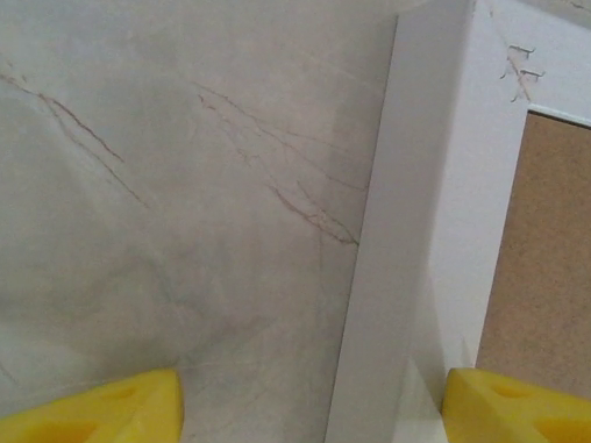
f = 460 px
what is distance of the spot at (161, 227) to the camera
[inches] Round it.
4 in

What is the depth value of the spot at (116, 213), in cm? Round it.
9 cm

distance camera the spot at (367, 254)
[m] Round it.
0.10 m

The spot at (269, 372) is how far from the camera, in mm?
101 mm

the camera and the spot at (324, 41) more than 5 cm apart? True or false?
True

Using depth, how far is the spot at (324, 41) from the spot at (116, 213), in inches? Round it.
2 in

